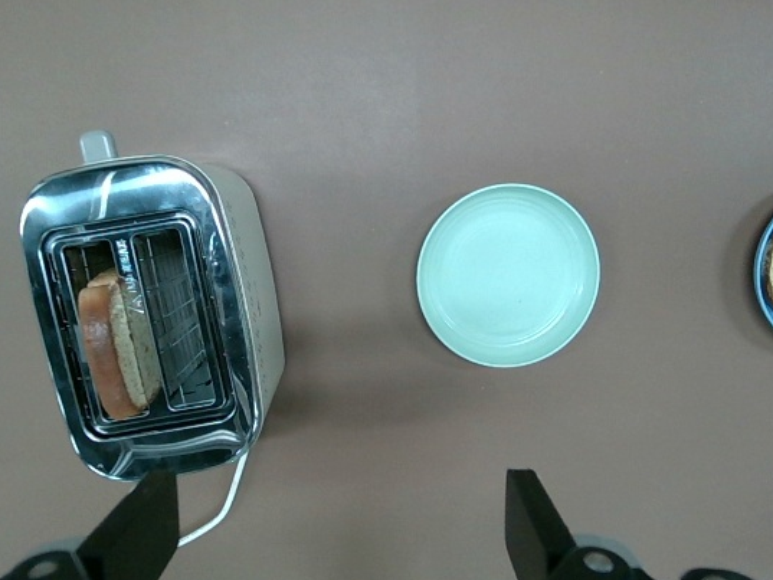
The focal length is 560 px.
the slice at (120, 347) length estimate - 10.3 centimetres
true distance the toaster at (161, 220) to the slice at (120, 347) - 9.5 centimetres
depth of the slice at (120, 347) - 38.5 centimetres
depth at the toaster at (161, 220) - 40.8 centimetres
